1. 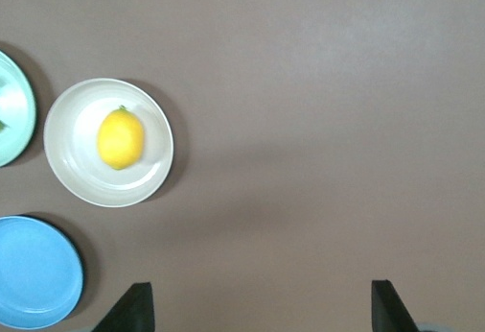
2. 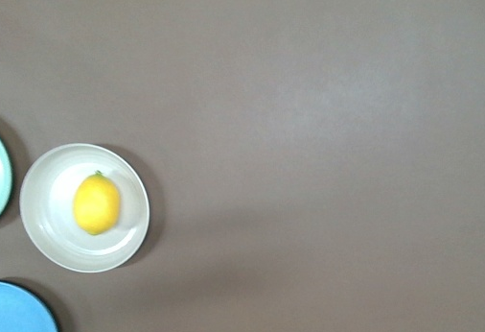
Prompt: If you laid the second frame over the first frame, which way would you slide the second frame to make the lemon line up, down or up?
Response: up

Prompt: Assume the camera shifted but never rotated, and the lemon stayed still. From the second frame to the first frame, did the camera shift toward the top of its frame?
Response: no

